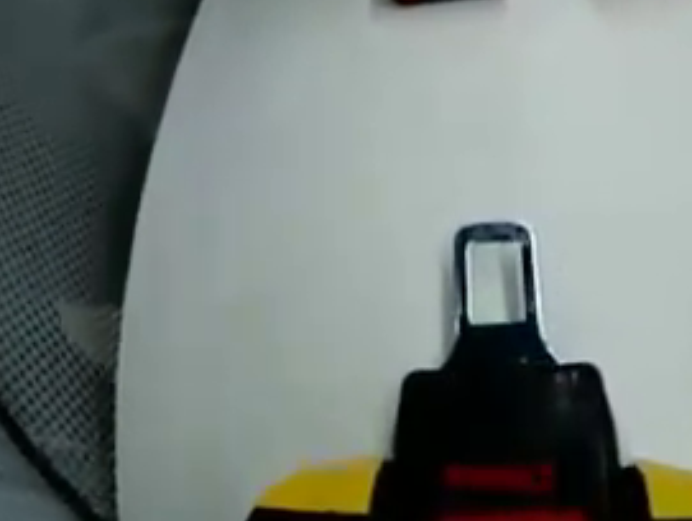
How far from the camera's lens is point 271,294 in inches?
6.43

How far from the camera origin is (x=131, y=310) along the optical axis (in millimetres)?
175

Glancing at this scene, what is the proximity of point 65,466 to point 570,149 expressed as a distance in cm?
19.4

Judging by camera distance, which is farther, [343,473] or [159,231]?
[159,231]

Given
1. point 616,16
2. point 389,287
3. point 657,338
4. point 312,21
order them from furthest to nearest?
point 312,21
point 616,16
point 389,287
point 657,338

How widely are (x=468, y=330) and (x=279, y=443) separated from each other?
0.198 ft

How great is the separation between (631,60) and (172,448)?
0.674 ft

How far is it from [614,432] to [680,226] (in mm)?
71

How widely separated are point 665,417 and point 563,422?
0.117 ft

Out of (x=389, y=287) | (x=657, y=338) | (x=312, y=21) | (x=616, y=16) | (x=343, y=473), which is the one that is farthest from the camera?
(x=312, y=21)

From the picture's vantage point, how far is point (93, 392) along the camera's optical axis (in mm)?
169

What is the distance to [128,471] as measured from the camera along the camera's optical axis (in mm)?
150

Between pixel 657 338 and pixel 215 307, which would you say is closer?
pixel 657 338

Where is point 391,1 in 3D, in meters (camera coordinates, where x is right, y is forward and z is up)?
(0.015, 0.214, 0.111)

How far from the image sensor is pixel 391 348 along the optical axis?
146mm

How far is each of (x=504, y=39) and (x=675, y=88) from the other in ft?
0.223

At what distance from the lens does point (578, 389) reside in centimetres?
11.3

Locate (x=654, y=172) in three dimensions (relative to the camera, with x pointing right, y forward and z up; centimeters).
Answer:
(9.6, 14.8, 2.8)

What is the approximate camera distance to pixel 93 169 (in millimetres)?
204

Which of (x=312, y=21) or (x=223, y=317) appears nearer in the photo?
(x=223, y=317)

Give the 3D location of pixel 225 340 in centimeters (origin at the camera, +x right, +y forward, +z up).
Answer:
(-3.7, 16.1, -2.4)

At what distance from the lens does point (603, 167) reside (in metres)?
0.154

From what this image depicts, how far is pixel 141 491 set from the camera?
5.76 inches
